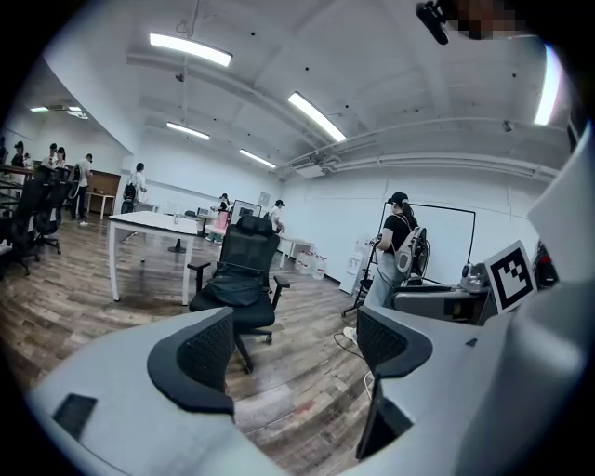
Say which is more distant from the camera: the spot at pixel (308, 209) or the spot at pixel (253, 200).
The spot at pixel (253, 200).
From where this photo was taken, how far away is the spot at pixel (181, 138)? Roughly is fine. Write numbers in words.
Three hundred thirty-one centimetres.
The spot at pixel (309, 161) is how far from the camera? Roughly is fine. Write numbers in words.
Three hundred sixty centimetres.
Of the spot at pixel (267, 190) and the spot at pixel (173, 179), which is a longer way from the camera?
The spot at pixel (267, 190).
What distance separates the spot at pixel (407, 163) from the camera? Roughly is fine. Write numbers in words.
Two hundred two centimetres.
